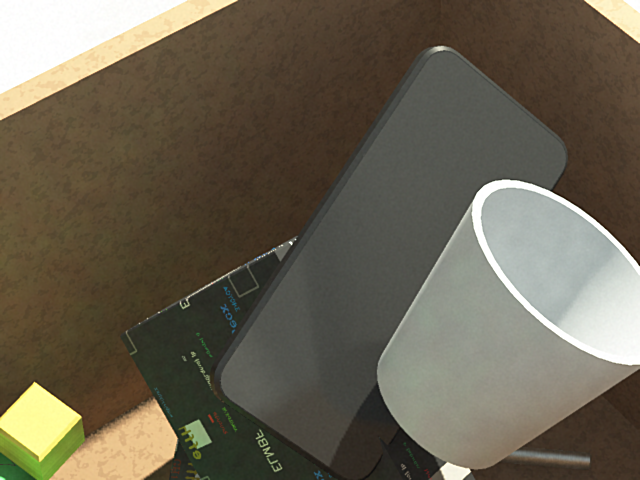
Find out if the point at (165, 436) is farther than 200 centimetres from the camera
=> no
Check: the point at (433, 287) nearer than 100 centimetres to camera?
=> yes
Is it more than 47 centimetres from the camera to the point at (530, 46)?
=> yes
